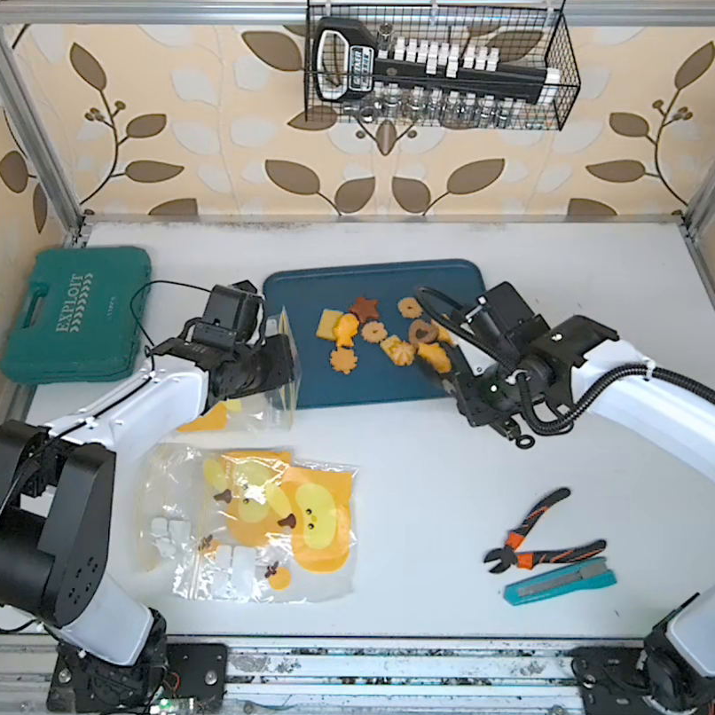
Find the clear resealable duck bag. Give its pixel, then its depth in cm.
(268, 412), 91.2 cm
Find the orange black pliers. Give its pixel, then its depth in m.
(512, 554), 0.836 m
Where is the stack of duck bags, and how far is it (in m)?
(242, 525), 0.854 m
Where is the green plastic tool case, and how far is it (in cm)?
(83, 310), 103.6 cm
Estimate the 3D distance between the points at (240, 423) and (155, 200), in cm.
53.4
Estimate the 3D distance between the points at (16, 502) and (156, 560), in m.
0.36
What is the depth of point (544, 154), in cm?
115.9
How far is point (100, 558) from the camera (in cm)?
48.8
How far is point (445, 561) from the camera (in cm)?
83.9
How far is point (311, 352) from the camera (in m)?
1.02
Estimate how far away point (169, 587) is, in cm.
79.3
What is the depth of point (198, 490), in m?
0.88
